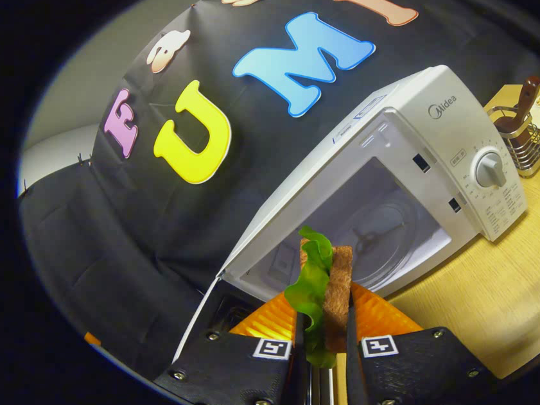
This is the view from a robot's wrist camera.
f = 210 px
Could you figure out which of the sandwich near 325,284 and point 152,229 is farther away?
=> point 152,229
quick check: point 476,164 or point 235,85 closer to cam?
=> point 476,164
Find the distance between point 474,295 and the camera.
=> 4.9 inches
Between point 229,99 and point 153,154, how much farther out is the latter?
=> 6.2 inches
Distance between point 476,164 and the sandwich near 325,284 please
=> 6.8 inches
